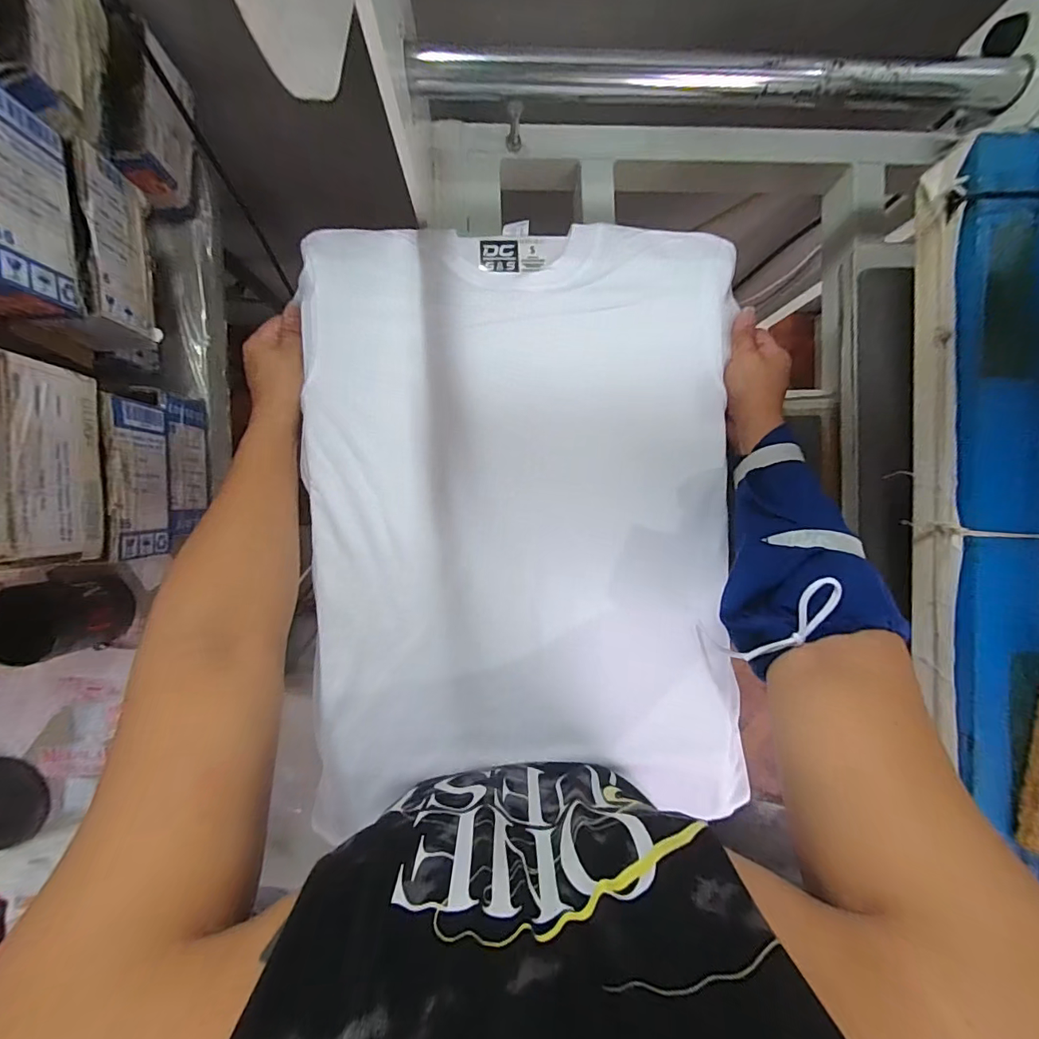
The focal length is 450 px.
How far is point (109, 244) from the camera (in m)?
0.40
